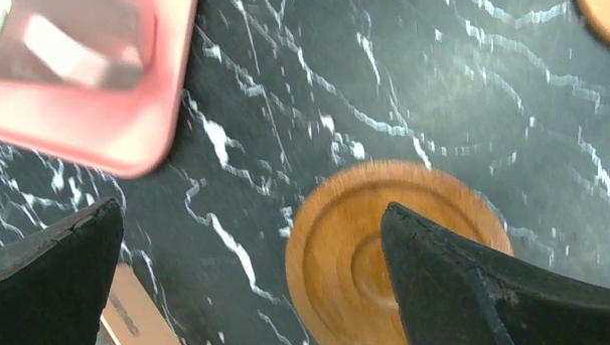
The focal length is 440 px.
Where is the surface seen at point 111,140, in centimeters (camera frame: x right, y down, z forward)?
(-13.0, -2.2, 28.0)

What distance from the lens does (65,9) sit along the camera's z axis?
0.18m

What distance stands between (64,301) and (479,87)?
0.640ft

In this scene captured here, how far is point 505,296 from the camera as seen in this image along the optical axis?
0.08 m

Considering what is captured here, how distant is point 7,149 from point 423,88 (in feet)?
1.01

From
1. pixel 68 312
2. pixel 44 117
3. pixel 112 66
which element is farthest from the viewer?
pixel 44 117

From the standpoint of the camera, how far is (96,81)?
175mm

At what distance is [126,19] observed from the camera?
0.23m

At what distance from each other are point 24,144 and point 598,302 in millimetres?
334

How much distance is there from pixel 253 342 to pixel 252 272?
0.136 feet

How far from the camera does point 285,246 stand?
0.25m

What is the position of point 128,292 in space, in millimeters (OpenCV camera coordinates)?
(-111, 76, 266)

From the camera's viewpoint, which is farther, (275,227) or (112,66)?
(275,227)

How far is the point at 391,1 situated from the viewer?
22.6 centimetres

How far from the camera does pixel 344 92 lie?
0.770ft

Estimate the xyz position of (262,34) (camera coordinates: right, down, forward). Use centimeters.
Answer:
(-2.5, -8.0, 24.8)

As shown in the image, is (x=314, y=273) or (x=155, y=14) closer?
(x=314, y=273)

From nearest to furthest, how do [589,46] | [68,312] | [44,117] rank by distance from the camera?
1. [68,312]
2. [589,46]
3. [44,117]

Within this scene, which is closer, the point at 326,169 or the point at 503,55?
the point at 503,55

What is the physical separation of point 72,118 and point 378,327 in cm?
24.0

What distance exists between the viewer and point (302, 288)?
0.767 ft

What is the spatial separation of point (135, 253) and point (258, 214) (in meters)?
0.10

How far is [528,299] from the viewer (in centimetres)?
7.6
